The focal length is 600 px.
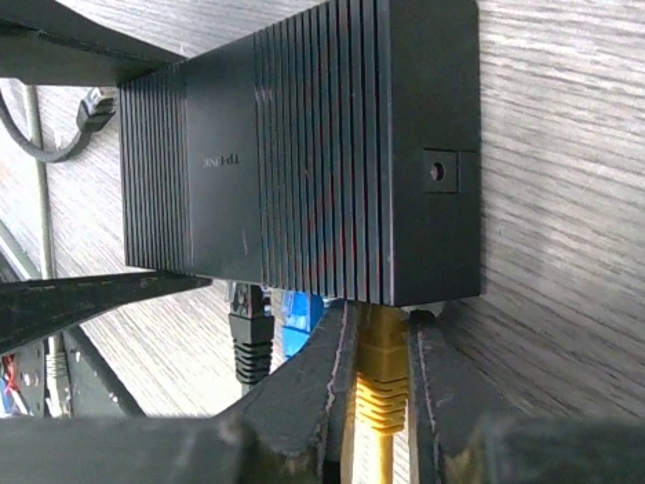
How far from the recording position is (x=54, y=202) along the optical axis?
393 mm

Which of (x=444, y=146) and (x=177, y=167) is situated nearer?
(x=444, y=146)

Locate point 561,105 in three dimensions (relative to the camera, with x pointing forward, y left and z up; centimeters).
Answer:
(11.6, -4.9, 2.8)

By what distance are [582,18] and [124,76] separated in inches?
6.18

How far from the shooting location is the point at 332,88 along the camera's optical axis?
13.3 centimetres

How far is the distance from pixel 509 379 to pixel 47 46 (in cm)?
16.1

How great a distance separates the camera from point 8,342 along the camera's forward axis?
166 mm

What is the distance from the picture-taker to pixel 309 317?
0.523 ft

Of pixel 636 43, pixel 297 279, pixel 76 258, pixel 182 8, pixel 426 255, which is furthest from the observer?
pixel 76 258

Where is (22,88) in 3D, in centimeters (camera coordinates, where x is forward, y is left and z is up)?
(42.6, 19.8, 10.2)

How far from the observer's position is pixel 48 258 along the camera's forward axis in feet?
1.326

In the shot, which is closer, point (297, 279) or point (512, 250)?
point (512, 250)

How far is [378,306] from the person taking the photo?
0.137m

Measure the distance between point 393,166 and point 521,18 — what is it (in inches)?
1.68

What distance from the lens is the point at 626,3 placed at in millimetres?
104

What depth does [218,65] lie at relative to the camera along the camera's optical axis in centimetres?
17.4

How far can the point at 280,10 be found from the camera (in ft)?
0.624

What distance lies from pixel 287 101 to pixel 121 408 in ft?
0.783

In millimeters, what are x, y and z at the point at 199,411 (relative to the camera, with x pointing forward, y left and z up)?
(258, 51, -72)

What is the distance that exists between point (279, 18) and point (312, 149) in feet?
0.229

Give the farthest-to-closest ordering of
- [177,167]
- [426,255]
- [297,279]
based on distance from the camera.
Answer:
1. [177,167]
2. [297,279]
3. [426,255]

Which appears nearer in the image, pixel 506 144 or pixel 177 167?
pixel 506 144

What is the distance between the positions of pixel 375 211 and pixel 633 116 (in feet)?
0.174
